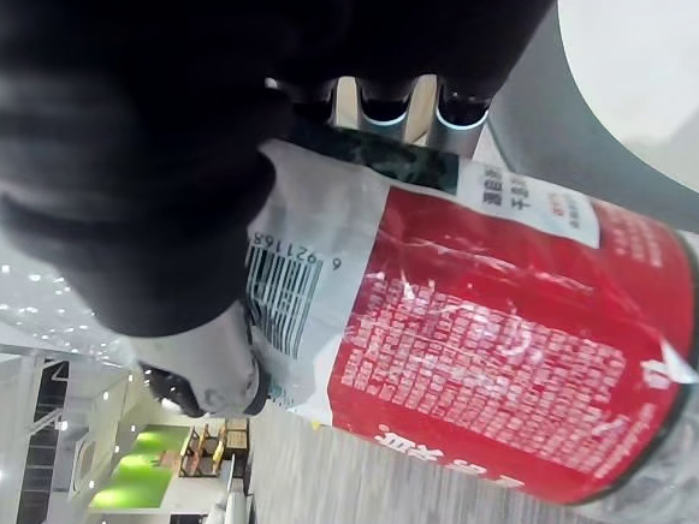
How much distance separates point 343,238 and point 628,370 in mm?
66

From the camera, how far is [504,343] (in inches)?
3.04

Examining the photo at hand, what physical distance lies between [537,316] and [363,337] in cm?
3.6

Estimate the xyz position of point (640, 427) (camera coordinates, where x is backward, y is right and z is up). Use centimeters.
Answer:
(-7.7, 6.1, -3.5)

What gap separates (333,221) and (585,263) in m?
0.057

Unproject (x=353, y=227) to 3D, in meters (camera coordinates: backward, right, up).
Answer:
(-0.082, 0.001, 0.008)

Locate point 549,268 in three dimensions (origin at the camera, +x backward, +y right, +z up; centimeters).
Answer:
(-8.1, 4.3, -0.2)

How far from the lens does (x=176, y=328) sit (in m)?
0.062

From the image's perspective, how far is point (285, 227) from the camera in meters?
0.083

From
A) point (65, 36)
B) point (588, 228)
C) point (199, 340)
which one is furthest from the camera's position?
point (588, 228)

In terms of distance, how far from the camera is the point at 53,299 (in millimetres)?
85

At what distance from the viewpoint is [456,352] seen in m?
0.077

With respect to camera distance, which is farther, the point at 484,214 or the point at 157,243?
the point at 484,214

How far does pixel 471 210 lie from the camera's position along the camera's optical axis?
86 millimetres

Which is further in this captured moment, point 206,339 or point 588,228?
point 588,228

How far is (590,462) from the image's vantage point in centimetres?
7.9

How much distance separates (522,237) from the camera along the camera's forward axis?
0.084 meters

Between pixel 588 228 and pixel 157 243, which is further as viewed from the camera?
pixel 588 228

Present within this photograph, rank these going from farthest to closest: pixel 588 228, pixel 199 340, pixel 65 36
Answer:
pixel 588 228, pixel 199 340, pixel 65 36

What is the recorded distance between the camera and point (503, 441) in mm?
81

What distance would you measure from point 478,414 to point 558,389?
17mm

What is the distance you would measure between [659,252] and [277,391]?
99 mm
